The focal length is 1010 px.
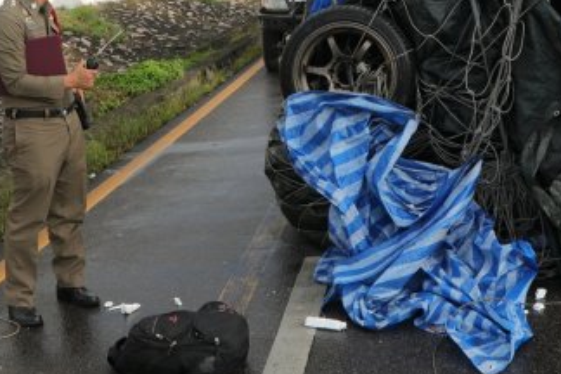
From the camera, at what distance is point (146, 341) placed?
425cm

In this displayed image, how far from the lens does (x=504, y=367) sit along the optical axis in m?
4.23

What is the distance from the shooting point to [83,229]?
6655 mm

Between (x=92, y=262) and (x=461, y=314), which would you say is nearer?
(x=461, y=314)

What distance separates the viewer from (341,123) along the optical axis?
5449 millimetres

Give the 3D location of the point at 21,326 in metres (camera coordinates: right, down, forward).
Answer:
(-1.24, 0.66, 4.90)

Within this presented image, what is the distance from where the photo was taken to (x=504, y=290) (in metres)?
4.85

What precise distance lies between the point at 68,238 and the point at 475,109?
2.30 m

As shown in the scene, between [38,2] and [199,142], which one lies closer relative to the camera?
[38,2]

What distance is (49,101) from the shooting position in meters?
4.76

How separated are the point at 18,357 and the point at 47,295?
0.84m

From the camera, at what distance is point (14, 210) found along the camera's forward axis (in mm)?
4906

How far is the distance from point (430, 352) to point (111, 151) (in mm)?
5225

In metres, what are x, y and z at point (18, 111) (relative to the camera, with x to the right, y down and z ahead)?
(-1.25, -0.36, 4.79)

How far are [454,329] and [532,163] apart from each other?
1.14 meters

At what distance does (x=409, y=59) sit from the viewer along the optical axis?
594 cm

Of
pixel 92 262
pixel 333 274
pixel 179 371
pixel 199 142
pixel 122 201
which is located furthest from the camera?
pixel 199 142

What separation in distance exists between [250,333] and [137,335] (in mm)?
619

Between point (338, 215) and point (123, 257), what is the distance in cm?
148

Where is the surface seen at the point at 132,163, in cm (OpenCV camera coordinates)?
(-128, -20, 875)

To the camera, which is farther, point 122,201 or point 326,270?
point 122,201

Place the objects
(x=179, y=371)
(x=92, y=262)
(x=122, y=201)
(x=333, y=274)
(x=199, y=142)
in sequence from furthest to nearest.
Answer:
1. (x=199, y=142)
2. (x=122, y=201)
3. (x=92, y=262)
4. (x=333, y=274)
5. (x=179, y=371)

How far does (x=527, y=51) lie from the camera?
17.8 feet
